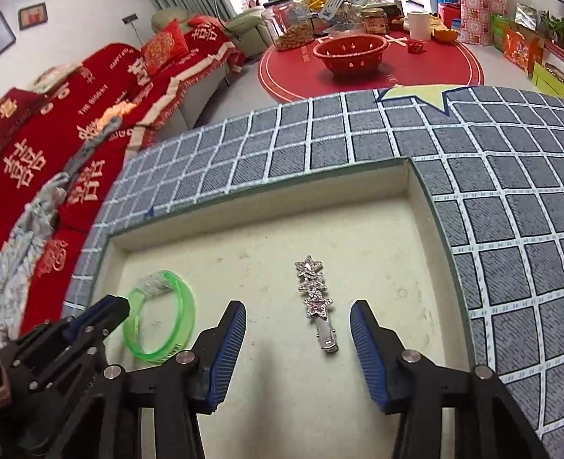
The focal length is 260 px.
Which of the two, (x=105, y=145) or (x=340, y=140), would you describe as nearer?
(x=340, y=140)

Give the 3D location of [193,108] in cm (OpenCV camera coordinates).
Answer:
(-52.4, -70.9, 133.6)

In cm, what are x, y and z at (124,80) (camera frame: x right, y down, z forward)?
(-114.5, -108.1, 138.4)

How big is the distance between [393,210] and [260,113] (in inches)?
8.76

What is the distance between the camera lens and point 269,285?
0.555 feet

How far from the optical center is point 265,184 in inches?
7.07

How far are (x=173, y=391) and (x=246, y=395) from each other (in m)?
0.090

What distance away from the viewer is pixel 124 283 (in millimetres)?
230

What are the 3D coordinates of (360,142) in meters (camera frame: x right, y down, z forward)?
(0.069, -0.079, 0.217)

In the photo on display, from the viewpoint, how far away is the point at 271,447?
110 mm

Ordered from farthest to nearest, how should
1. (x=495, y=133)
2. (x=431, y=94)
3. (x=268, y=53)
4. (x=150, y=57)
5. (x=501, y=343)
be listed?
(x=150, y=57)
(x=268, y=53)
(x=431, y=94)
(x=495, y=133)
(x=501, y=343)

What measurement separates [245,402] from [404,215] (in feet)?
0.522

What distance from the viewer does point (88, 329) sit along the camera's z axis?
0.130m

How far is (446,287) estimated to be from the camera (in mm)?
112

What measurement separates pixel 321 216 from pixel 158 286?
14.8 centimetres

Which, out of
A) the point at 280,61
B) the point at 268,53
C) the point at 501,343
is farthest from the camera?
the point at 268,53

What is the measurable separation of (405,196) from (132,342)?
0.792 feet

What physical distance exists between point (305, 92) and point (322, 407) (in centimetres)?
59.6

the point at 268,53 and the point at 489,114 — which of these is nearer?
the point at 489,114

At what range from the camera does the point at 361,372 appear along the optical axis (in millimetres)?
120

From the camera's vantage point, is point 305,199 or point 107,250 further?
point 107,250

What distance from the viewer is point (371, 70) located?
48.6 cm

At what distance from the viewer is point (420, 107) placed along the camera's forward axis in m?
0.220
